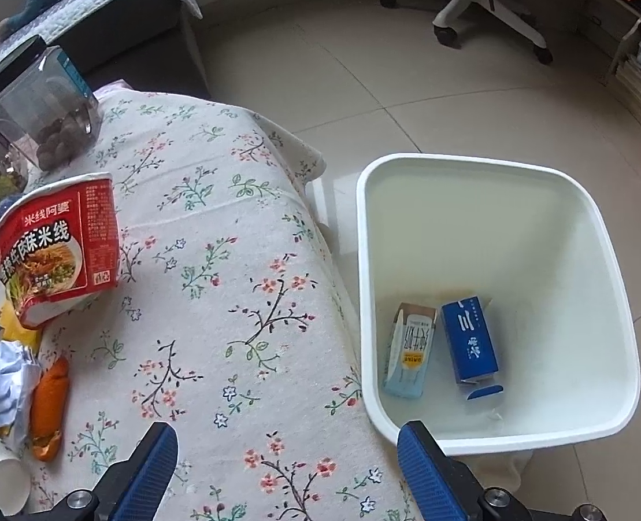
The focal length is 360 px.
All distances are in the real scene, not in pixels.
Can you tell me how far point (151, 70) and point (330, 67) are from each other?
1.392ft

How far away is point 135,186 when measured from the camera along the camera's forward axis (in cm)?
29.9

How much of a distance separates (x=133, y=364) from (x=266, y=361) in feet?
0.324

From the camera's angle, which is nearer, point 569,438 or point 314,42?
point 569,438

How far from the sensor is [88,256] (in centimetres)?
21.0

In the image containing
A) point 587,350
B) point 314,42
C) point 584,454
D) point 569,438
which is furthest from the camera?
point 314,42

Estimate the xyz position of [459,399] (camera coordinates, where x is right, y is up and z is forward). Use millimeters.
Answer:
(184, -171, 412)

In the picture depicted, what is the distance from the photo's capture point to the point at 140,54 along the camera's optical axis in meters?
0.539

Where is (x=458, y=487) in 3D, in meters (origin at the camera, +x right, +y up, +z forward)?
(0.037, -0.054, 0.071)

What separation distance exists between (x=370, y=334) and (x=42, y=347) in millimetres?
271

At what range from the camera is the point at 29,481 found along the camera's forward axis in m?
0.176

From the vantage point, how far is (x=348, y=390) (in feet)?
0.658

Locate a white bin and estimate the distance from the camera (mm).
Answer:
(493, 296), 438 mm

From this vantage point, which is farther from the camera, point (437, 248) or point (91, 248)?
point (437, 248)

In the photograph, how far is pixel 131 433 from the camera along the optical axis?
0.195 m

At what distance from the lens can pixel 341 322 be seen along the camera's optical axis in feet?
0.748

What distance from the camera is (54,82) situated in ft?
0.886

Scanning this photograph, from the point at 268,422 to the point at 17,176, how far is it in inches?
17.32
